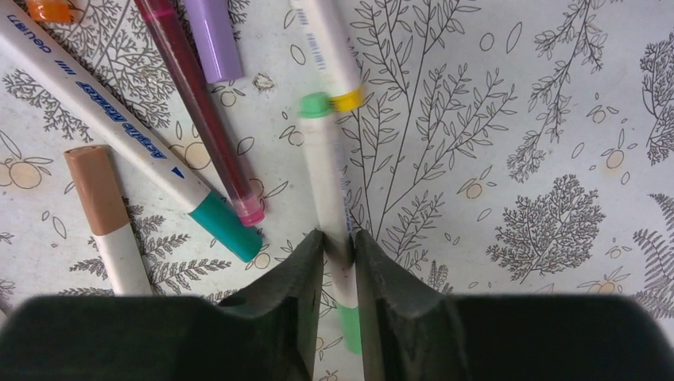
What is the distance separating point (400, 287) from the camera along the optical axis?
0.082m

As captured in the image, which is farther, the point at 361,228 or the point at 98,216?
the point at 361,228

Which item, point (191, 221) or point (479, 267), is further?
point (479, 267)

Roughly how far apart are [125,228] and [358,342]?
0.119 metres

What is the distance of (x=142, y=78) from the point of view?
117 millimetres

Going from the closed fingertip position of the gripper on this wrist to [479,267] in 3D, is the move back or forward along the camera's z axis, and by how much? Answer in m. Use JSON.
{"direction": "forward", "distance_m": 0.023}

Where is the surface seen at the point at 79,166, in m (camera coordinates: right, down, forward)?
(-0.088, -0.009, 0.114)

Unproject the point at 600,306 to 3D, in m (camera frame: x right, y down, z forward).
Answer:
(0.025, 0.011, 0.033)

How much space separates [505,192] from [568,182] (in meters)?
0.033

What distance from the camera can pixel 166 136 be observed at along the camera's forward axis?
12.5cm

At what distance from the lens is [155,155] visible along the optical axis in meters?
0.119

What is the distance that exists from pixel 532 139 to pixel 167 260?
6.53 inches

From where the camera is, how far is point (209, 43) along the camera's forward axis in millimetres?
107

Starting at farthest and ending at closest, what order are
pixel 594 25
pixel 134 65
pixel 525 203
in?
pixel 525 203 → pixel 594 25 → pixel 134 65

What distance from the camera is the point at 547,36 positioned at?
0.135 meters

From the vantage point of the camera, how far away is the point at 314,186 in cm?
13.5

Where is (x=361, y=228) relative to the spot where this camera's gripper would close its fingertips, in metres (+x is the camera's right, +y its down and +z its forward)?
(0.010, -0.003, 0.003)

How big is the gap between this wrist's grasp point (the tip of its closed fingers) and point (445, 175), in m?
0.054

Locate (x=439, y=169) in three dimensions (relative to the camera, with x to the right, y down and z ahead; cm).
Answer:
(4.3, -1.1, 14.8)

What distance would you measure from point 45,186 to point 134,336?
12.9 centimetres

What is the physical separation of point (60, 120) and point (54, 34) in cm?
2.7

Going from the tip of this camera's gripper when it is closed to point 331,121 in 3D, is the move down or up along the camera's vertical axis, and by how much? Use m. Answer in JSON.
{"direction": "up", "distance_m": 0.044}

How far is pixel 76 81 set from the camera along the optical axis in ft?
0.349

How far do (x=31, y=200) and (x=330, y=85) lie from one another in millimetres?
118

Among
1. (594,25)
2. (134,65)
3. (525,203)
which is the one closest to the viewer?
(134,65)

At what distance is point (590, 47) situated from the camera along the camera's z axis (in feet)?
0.458

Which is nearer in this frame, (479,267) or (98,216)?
(98,216)
